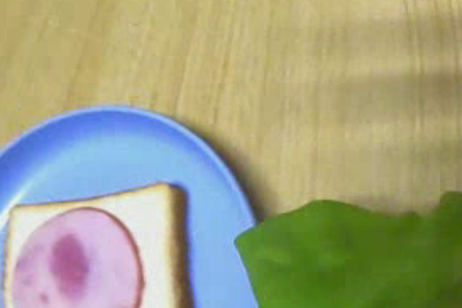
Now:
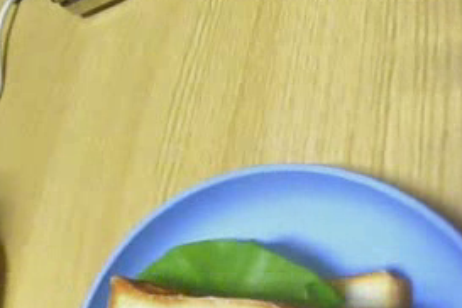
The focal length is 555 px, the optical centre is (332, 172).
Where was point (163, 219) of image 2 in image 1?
[7, 157]
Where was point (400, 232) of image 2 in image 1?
[175, 156]
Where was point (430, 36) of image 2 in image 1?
[220, 20]
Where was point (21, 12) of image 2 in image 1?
out of view
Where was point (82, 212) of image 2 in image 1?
out of view
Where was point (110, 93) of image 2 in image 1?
out of view
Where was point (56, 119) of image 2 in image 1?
out of view
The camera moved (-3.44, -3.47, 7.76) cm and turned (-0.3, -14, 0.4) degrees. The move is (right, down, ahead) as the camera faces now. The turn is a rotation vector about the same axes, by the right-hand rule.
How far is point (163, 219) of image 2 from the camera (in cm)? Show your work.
Match in image 1: (7, 157)
Lens distortion: too large to triangulate
Depth ≈ 23.4 cm
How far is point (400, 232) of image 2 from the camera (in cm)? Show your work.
Match in image 1: (175, 156)
Lens distortion: too large to triangulate
Depth ≈ 19.6 cm
